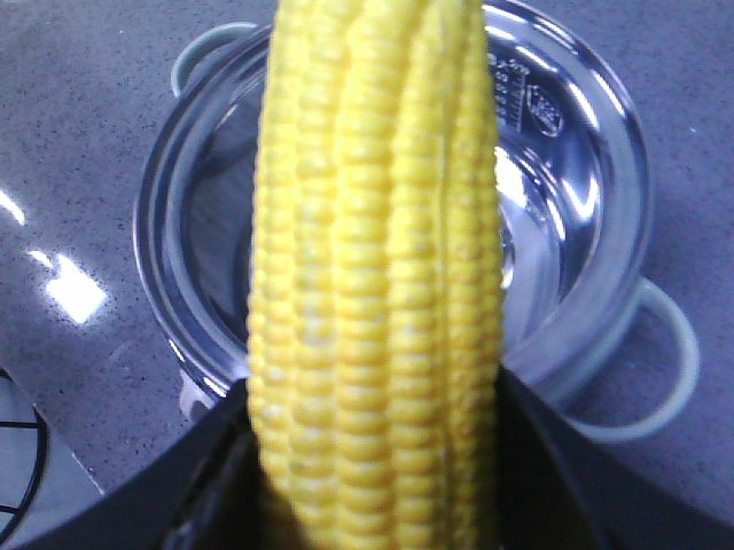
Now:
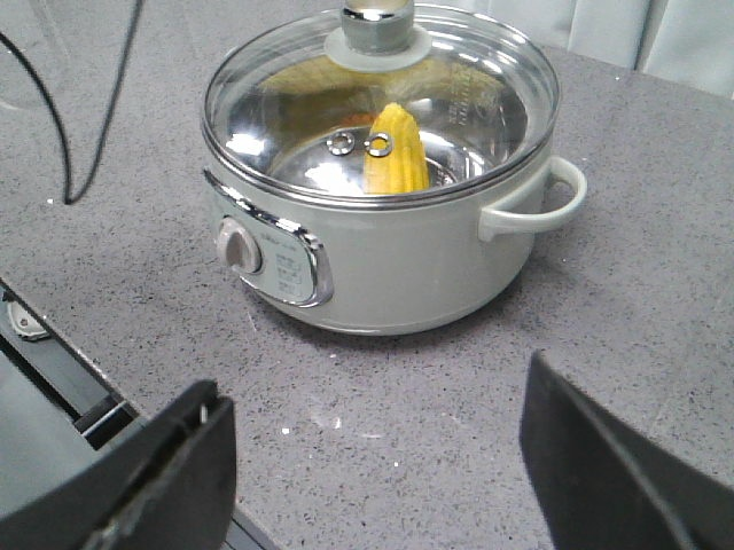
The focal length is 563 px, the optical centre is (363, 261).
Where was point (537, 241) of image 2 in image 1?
hidden
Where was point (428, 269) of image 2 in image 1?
hidden
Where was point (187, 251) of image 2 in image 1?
hidden
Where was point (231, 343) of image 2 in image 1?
hidden
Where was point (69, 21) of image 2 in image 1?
out of view
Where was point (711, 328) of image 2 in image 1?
out of view
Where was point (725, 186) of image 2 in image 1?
out of view
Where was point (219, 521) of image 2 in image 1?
on the gripper
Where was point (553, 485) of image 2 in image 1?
on the gripper
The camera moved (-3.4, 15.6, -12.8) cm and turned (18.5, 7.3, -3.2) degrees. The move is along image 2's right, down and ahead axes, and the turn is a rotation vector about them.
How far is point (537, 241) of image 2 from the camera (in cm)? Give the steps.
Same point in image 1: hidden, so can't triangulate
Estimated depth ≈ 47.6 cm
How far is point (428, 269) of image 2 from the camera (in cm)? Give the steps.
Same point in image 1: hidden, so can't triangulate
Estimated depth ≈ 34.0 cm
